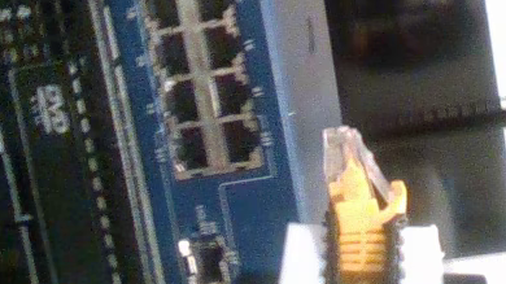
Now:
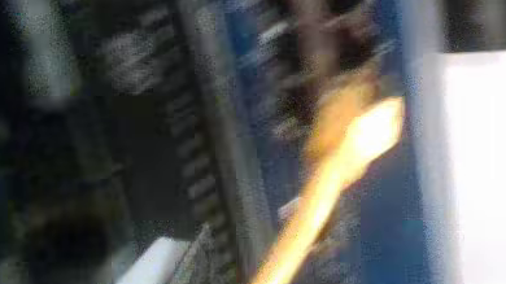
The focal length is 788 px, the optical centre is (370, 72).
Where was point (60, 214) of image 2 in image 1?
out of view
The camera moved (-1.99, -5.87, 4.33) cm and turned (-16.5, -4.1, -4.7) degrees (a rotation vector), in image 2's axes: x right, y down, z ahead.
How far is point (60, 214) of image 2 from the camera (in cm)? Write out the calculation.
Same point in image 1: out of view, so can't triangulate
Depth by eye ≈ 20.6 cm
